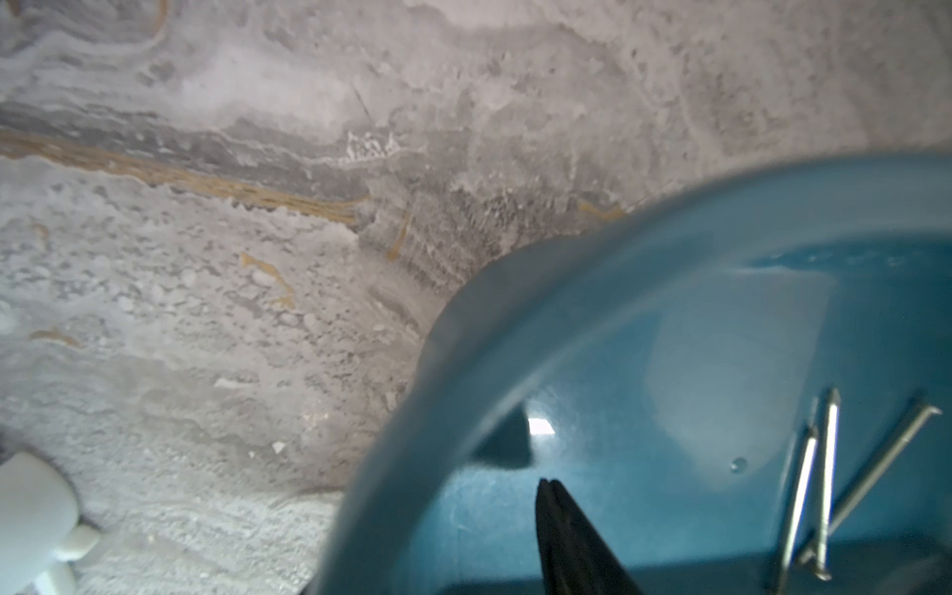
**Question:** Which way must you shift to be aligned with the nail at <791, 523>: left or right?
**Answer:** Confirmed: right.

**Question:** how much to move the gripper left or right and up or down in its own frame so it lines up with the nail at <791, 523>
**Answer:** Move the gripper 11.8 centimetres to the right and 3.4 centimetres down.

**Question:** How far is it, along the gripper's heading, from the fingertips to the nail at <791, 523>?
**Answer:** 1.2 centimetres in the pointing direction.

